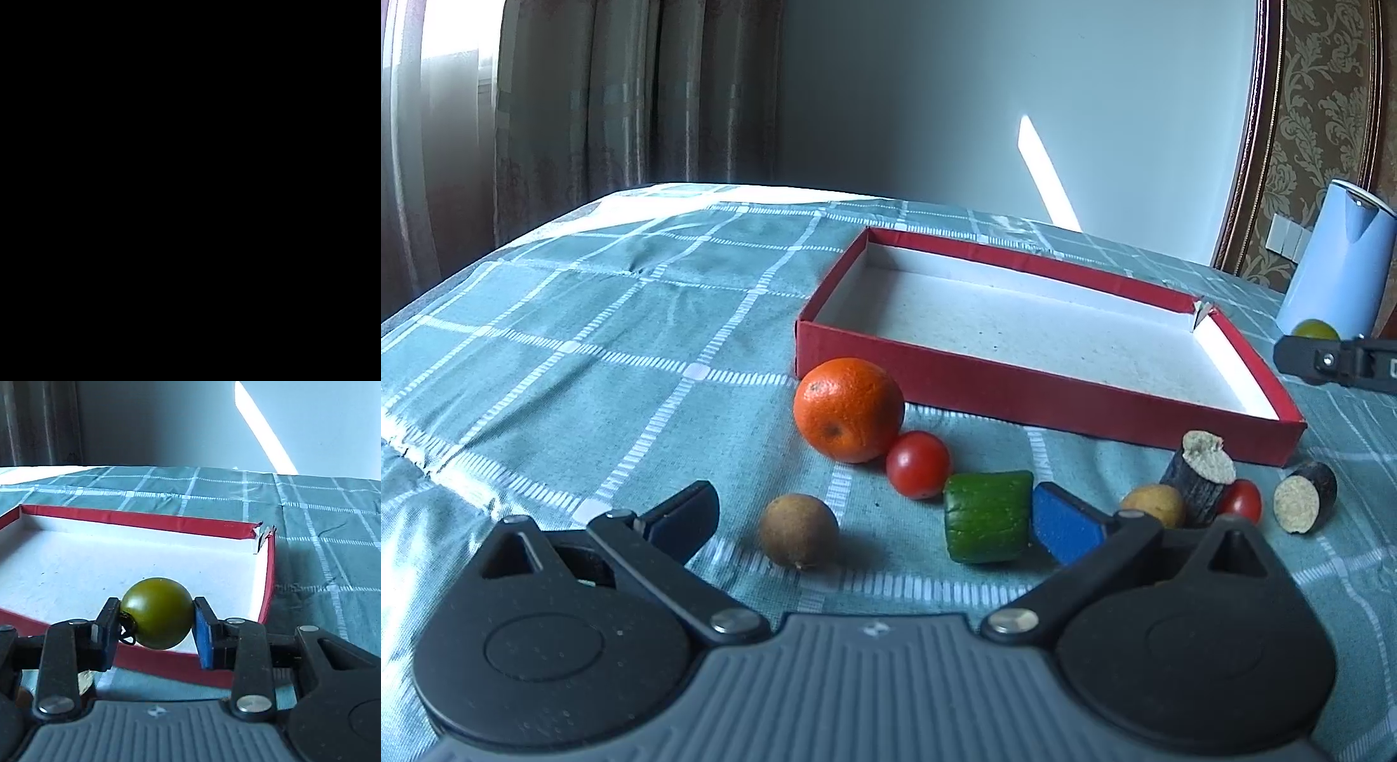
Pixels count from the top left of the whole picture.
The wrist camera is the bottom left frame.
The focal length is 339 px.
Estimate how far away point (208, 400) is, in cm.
110.2
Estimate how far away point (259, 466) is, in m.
1.107
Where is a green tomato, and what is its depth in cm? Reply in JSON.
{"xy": [156, 613], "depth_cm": 12.8}
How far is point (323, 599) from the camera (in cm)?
28.0
